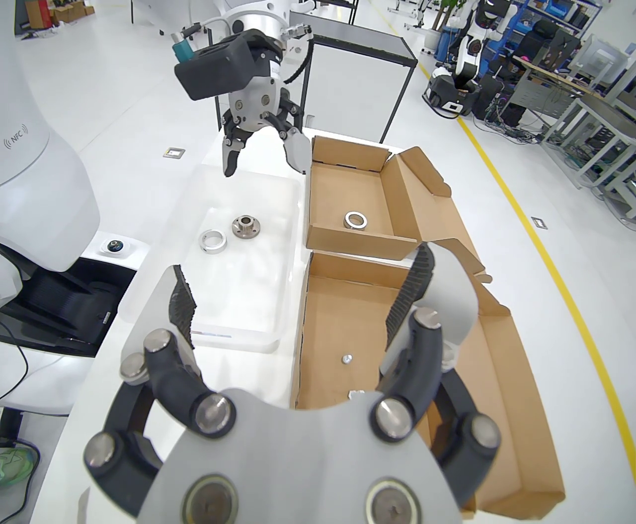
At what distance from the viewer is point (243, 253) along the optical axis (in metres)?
0.452

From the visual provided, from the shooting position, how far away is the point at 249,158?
62.3 centimetres

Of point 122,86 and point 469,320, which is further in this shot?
point 122,86

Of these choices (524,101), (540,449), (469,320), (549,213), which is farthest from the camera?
(524,101)

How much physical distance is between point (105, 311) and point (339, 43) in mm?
1212

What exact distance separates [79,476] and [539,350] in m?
1.889

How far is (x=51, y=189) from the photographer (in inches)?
13.26

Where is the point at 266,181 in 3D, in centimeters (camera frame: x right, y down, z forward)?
(-7.4, -13.8, 45.6)

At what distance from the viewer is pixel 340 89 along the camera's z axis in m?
0.895

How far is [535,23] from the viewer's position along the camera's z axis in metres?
2.989

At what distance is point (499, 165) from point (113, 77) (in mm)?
4097

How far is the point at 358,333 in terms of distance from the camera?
1.295 feet

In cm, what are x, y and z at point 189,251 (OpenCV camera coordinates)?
(-21.1, -0.5, 43.5)

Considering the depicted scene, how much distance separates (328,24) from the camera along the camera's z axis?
2.987ft

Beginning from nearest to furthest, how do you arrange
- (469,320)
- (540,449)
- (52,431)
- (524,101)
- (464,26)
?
1. (469,320)
2. (540,449)
3. (52,431)
4. (464,26)
5. (524,101)

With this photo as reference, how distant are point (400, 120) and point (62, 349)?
315.4 centimetres

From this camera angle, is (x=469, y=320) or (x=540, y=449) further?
(x=540, y=449)

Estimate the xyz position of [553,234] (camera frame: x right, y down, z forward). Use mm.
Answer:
(2157, -170, 1878)

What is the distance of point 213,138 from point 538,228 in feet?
9.282

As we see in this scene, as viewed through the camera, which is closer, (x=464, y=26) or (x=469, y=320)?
(x=469, y=320)

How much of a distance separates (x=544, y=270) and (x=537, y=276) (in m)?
0.121

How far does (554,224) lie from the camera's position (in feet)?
6.458

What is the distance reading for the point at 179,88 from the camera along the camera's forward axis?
2.280 metres
